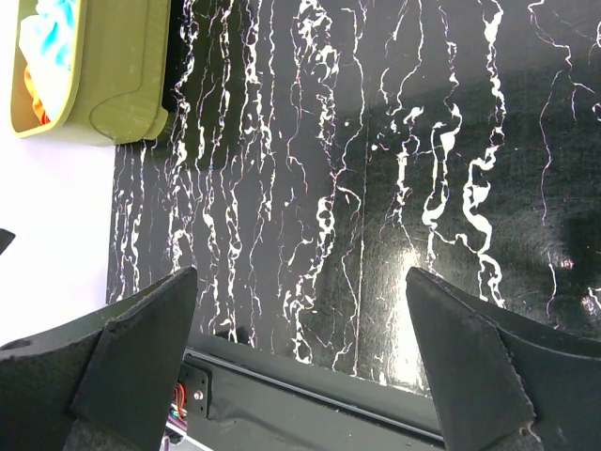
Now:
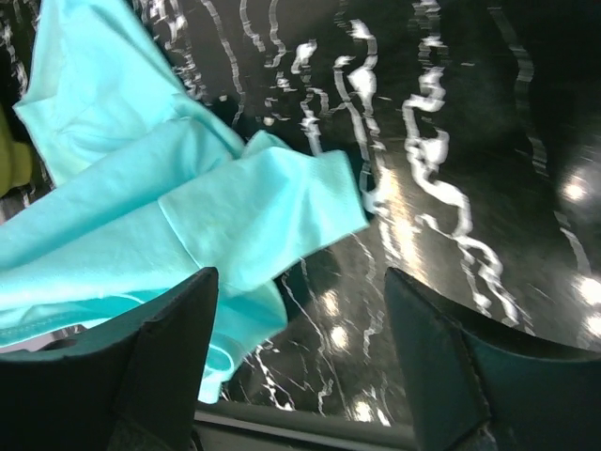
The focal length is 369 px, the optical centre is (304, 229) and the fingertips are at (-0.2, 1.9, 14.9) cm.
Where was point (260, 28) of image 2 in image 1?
[390, 89]
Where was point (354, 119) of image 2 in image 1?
[435, 162]
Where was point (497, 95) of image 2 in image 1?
[530, 171]
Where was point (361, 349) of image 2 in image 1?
[384, 322]
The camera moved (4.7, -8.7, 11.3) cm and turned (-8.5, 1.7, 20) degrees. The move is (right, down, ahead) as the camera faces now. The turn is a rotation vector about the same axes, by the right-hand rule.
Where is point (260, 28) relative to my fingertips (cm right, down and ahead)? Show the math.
Match in image 1: (390, 89)
Lens distortion: small
Corrected for the turn = (390, 89) rotated by (8.5, -1.7, -20) degrees = (318, 3)
Disparity in x = 318 − 260 = 58 px
Pixels from centre = 318 − 304 = 14 px
Depth = (focal length × move right − pixels from centre × move ahead) / disparity = (369 × 4.7 − 14 × 11.3) / 58 = (1734.3 − 158.2) / 58 = 1576.1 / 58 = 27.2 cm
Right of the camera = (x − centre x) × depth / focal length = (260 − 304) × 27.2 / 369 = -3.2 cm
Down from the camera = (y − centre y) × depth / focal length = (28 − 229) × 27.2 / 369 = -14.8 cm
From the fingertips = (right, down, depth) − fingertips = (-3.2, -14.8, 27.2) − (-0.2, 1.9, 14.9) = (-3.0, -16.7, 12.3) cm
Would the fingertips close on that exact spot? no
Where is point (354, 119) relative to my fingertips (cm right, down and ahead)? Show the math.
Match in image 1: (435, 162)
Lens distortion: small
Corrected for the turn = (435, 162) rotated by (8.5, -1.7, -20) degrees = (387, 64)
Disparity in y = 64 − 119 = -55 px
Pixels from centre = 64 − 229 = -165 px
Depth = (focal length × move down − pixels from centre × move ahead) / disparity = (369 × (-8.7) − (-165) × 11.3) / (-55) = (-3210.3 − (-1864.5)) / (-55) = -1345.8 / (-55) = 24.5 cm
Right of the camera = (x − centre x) × depth / focal length = (354 − 304) × 24.5 / 369 = 3.3 cm
Down from the camera = (y − centre y) × depth / focal length = (119 − 229) × 24.5 / 369 = -7.3 cm
From the fingertips = (right, down, depth) − fingertips = (3.3, -7.3, 24.5) − (-0.2, 1.9, 14.9) = (3.5, -9.2, 9.6) cm
Would the fingertips close on that exact spot? no
